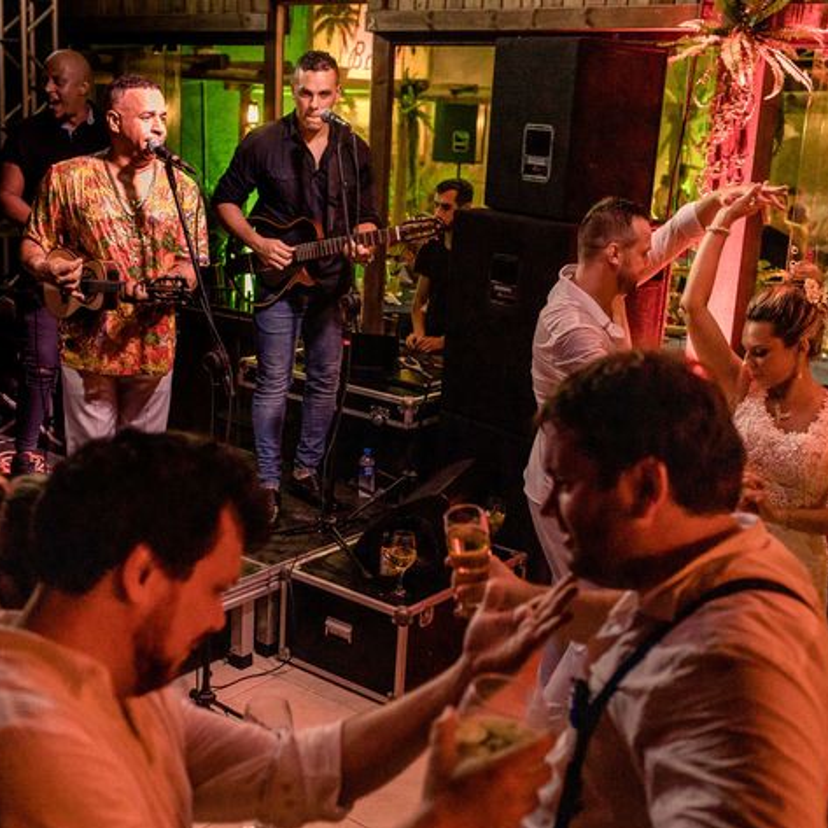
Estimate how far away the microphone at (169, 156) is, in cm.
401.8
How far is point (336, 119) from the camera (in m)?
4.93
